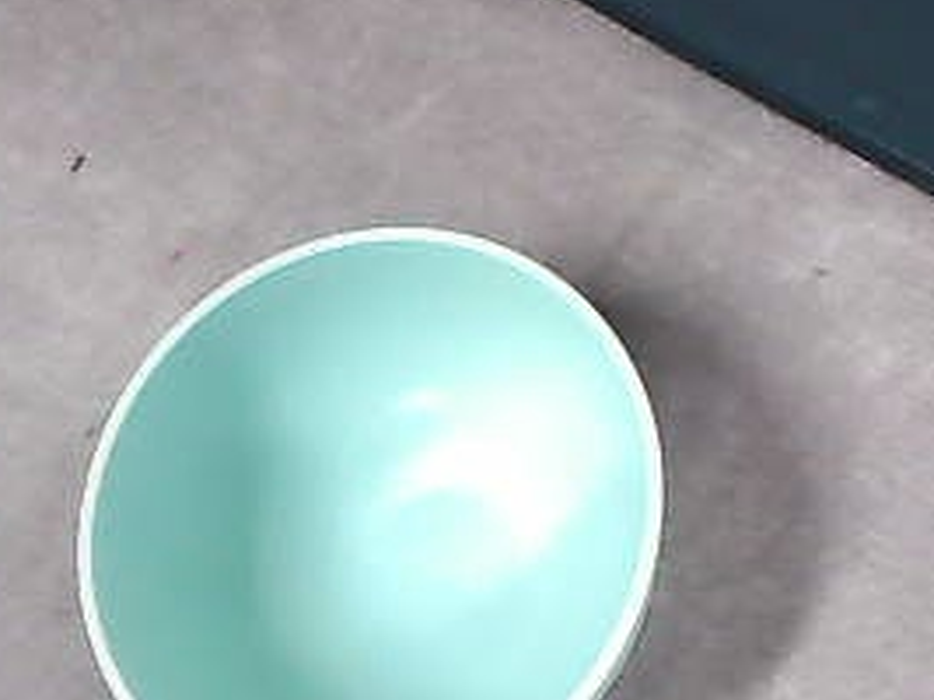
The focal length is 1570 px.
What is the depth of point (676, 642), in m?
0.34
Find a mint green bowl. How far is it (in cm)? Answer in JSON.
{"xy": [372, 505], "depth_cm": 36.1}
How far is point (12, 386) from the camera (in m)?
0.40
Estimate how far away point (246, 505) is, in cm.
35.6
